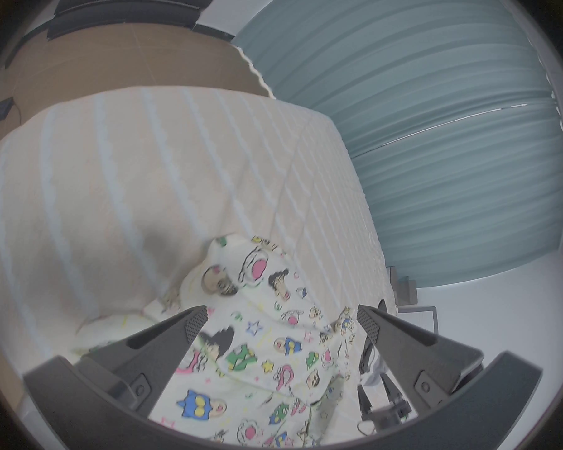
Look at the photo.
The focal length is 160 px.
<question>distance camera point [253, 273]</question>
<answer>22.2 centimetres</answer>
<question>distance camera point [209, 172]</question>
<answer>22.8 centimetres</answer>
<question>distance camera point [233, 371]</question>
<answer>16.4 centimetres</answer>
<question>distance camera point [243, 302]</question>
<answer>20.3 centimetres</answer>
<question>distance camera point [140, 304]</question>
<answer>12.0 centimetres</answer>
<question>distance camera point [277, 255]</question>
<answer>26.0 centimetres</answer>
